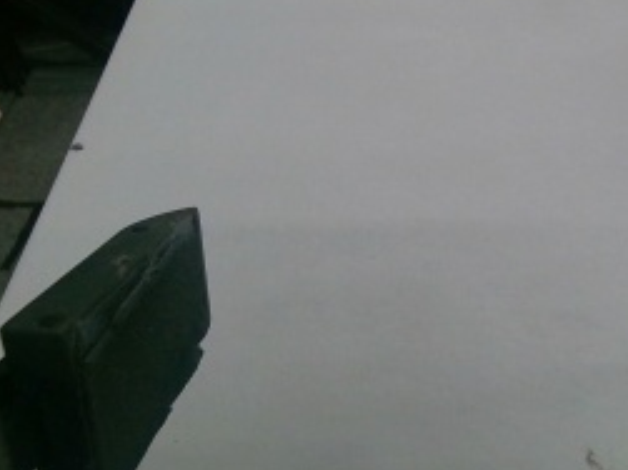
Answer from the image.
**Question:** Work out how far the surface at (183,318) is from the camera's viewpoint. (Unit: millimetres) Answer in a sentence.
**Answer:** The surface at (183,318) lies at roughly 87 mm from the camera.

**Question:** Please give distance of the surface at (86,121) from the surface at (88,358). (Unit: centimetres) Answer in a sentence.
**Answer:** The vector from the surface at (86,121) to the surface at (88,358) has a length of 16.7 cm.

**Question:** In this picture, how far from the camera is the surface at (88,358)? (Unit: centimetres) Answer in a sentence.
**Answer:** The distance from the camera to the surface at (88,358) is 6.7 cm.

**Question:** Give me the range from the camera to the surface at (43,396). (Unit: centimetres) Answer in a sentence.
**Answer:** The surface at (43,396) has a depth from the camera of 6.8 cm.

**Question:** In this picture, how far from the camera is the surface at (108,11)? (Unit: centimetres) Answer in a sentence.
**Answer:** The distance from the camera to the surface at (108,11) is 130.1 cm.

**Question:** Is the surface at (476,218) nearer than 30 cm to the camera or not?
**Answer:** Yes.

